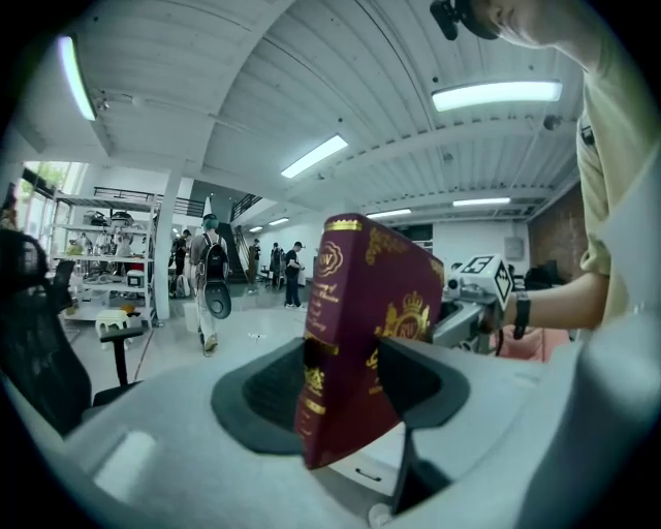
the camera and pixel (343,197) more than 7 metres apart?

No.

Please tell me whether pixel (224,137) or pixel (237,176) is farther from the camera. Tell me briefly.

Pixel (237,176) sits farther back.

Say the depth of pixel (359,148). Answer in meters. Tell me briefly.

Roughly 2.08 metres.

Determine whether pixel (305,196) or pixel (467,181) is closer to the camera. Tell me briefly.

Pixel (467,181) is nearer the lens.

Depth estimate for pixel (235,306), please. Answer in meters. Tell me briefly.

Looks like 2.90 metres.

